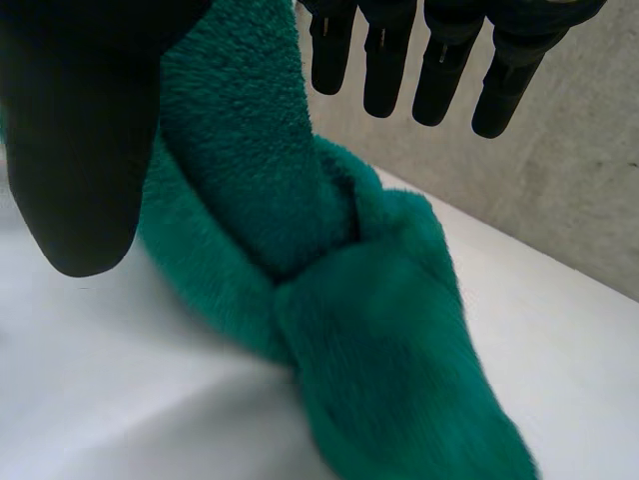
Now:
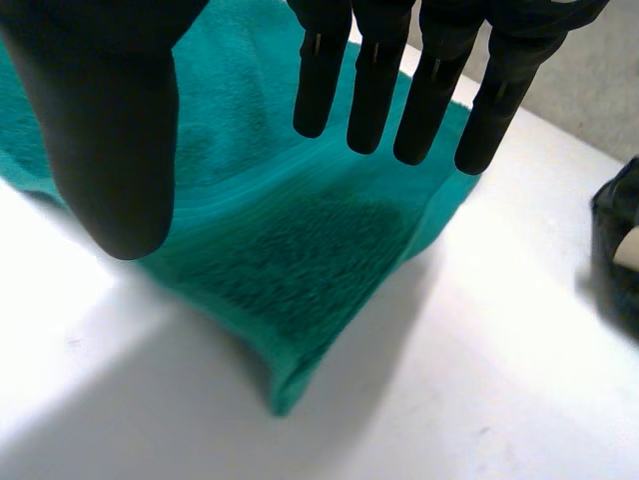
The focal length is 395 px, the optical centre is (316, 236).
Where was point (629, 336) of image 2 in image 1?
out of view
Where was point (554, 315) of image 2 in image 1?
out of view
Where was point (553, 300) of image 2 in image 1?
out of view
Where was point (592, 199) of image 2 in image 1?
out of view
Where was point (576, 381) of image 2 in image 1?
out of view
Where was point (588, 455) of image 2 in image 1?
out of view
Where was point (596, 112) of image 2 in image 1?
out of view
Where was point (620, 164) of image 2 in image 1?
out of view
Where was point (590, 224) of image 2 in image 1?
out of view
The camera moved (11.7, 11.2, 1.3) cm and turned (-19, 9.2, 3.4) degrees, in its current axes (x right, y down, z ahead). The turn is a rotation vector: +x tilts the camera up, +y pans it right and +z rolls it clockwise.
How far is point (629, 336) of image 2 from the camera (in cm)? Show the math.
Same point in image 1: out of view, so can't triangulate
Estimated depth ~ 21.6 cm
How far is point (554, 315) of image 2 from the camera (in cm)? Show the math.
Same point in image 1: out of view, so can't triangulate
Estimated depth ~ 20.7 cm
